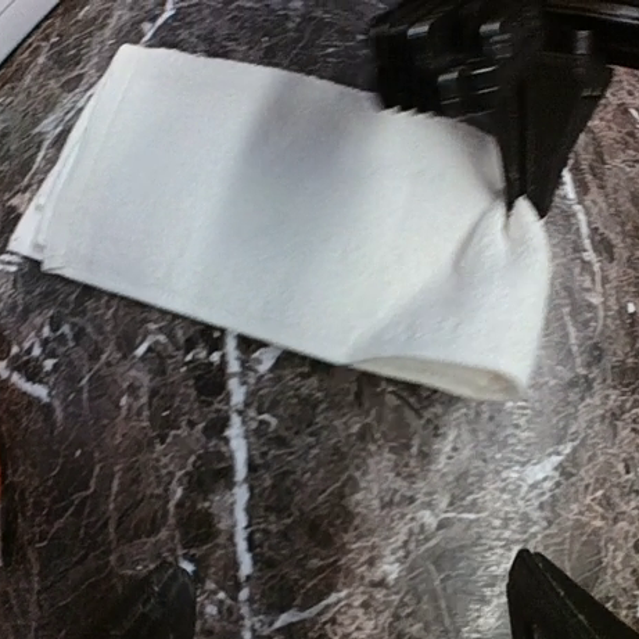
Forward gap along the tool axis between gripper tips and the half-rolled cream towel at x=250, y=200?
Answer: 138 mm
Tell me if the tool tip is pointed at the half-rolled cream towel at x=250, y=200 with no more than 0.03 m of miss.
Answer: No
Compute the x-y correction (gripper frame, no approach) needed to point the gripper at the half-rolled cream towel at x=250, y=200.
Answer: 42 mm left, 60 mm up
